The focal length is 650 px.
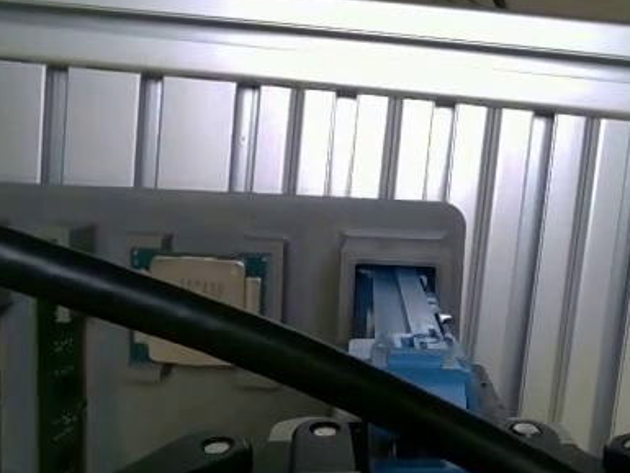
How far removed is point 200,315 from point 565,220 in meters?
0.211

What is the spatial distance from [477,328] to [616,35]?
13.1cm

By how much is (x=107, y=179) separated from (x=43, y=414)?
94 mm

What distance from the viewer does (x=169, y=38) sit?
0.263 metres

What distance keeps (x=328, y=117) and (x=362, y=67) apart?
0.024m

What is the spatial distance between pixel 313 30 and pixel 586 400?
19.0 cm

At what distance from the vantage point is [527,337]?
0.858 ft

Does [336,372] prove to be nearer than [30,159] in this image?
Yes

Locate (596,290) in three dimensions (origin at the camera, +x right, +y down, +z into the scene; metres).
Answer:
(0.116, 0.022, 0.258)

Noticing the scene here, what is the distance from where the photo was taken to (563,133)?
0.830 ft

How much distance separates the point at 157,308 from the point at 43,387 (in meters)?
0.199

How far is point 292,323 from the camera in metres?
0.261

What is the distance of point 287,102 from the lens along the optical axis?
0.855 ft

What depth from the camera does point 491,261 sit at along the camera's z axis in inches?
10.23

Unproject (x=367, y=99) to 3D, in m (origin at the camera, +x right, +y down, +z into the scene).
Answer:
(0.021, -0.056, 0.258)

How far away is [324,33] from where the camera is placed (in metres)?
0.258

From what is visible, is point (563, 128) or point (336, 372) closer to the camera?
point (336, 372)

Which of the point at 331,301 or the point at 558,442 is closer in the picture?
the point at 558,442

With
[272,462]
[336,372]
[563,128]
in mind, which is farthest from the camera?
[563,128]

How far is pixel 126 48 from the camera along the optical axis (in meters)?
0.263

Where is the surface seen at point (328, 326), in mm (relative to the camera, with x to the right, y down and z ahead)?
(6, 36, 260)

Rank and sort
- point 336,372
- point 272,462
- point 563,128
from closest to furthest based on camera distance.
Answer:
point 336,372 < point 272,462 < point 563,128

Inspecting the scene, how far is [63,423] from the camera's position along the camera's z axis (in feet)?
0.867
